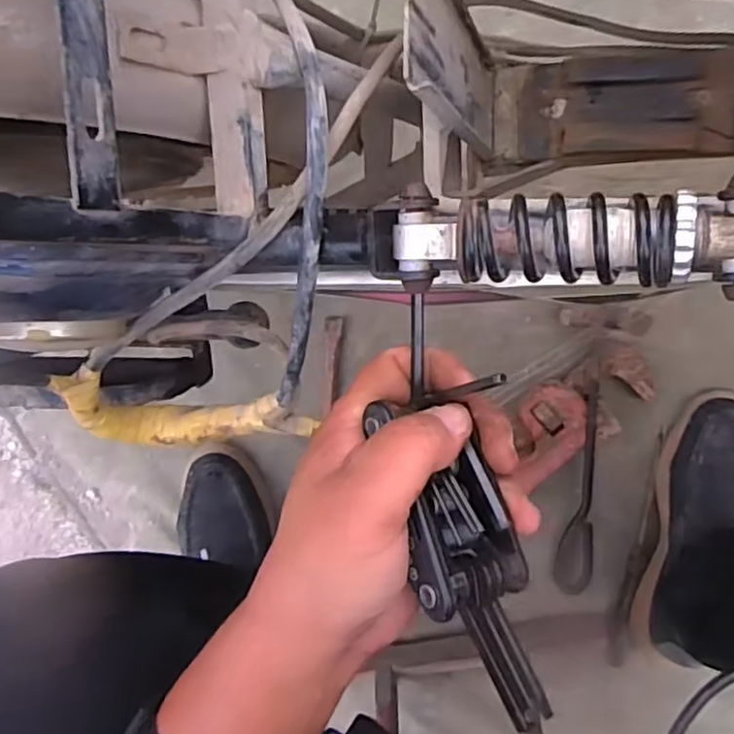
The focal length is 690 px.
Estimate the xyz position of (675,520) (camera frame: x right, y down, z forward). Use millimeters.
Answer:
(308, 154, 679)

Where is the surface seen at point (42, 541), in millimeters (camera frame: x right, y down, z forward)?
(-382, 205, 815)

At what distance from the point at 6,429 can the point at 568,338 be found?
0.634m

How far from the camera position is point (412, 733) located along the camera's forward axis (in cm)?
76.1

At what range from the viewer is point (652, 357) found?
26.77 inches

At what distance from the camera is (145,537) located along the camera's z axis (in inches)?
30.99

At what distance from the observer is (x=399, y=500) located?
0.247 meters

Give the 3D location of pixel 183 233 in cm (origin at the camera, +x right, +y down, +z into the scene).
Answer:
(-7.1, -5.2, 26.7)

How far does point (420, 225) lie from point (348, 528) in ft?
0.398

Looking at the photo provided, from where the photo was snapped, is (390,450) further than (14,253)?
Yes

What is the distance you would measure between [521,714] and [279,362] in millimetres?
504

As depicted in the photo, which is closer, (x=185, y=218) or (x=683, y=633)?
(x=185, y=218)

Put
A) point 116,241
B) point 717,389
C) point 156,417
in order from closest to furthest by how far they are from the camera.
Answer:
1. point 116,241
2. point 156,417
3. point 717,389

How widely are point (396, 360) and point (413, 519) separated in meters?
0.071

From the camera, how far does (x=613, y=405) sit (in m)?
0.693

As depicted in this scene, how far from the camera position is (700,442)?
671 mm

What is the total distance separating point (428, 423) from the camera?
10.17 inches

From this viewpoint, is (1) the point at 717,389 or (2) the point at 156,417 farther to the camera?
(1) the point at 717,389

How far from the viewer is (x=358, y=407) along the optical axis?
0.290m

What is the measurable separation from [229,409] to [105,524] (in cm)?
51.0

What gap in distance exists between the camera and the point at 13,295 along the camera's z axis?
0.243 meters

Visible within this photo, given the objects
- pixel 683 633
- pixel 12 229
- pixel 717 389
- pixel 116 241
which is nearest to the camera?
pixel 12 229
